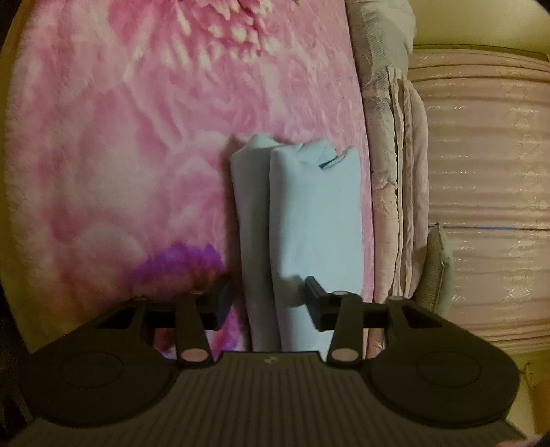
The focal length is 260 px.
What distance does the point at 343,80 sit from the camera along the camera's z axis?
474 millimetres

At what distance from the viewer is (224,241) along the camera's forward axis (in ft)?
0.503

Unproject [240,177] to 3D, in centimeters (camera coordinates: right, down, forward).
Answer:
(-1.8, -2.4, 15.2)

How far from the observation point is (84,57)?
7.0 cm

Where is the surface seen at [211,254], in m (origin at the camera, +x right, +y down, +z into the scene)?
(-0.033, 0.021, 0.144)

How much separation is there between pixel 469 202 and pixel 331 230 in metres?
1.853

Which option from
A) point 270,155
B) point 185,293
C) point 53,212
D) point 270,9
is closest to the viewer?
point 53,212

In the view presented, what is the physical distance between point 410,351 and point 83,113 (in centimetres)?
13.8

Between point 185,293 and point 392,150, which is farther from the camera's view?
point 392,150

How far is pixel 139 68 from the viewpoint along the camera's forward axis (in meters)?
0.096

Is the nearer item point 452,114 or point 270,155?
point 270,155

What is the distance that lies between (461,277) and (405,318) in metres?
2.069

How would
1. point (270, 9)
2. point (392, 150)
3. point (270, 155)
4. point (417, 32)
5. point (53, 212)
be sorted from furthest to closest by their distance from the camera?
1. point (417, 32)
2. point (392, 150)
3. point (270, 9)
4. point (270, 155)
5. point (53, 212)

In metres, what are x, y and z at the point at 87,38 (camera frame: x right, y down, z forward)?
(-0.079, -0.078, 0.068)

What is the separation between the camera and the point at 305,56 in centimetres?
28.0

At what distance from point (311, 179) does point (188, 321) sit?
11.8 cm

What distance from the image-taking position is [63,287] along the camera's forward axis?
72mm

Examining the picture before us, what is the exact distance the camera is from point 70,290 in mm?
74

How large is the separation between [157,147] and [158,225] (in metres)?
0.037

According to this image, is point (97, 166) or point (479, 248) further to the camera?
point (479, 248)

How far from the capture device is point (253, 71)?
17.9 cm

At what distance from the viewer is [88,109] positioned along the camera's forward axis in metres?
0.078

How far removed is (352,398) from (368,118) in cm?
72.1
